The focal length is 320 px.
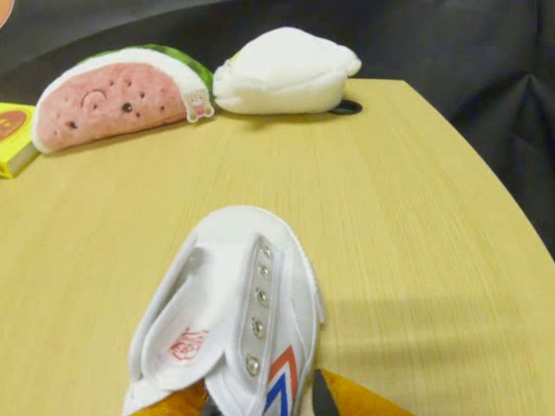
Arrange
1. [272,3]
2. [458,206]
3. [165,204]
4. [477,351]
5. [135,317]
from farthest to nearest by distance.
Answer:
[272,3], [165,204], [458,206], [135,317], [477,351]

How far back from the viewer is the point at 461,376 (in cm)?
12.9

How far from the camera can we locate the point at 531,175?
0.59m

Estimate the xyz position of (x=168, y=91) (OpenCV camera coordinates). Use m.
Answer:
(-0.145, -0.182, 0.383)

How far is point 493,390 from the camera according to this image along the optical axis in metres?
0.12

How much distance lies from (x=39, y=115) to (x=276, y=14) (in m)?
0.49

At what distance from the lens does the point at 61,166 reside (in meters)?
0.40

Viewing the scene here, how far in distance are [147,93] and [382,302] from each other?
39.3 cm

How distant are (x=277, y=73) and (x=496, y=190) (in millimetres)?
281

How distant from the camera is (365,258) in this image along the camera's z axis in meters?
0.21

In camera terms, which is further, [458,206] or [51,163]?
[51,163]

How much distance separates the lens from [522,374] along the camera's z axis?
11.7 cm

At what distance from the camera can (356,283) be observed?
0.634 ft

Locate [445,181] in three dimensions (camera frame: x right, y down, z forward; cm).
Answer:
(16.0, -3.2, 27.5)

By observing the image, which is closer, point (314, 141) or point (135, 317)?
point (135, 317)

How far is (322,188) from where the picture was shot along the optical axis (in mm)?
280

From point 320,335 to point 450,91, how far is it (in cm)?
73.2

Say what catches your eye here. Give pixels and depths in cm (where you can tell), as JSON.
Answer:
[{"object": "wooden table", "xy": [431, 248], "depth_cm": 21.0}, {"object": "white plush", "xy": [288, 70], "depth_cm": 34.5}, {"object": "watermelon-slice plush", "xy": [115, 95], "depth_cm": 36.6}, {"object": "white canvas shoe", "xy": [233, 307]}]
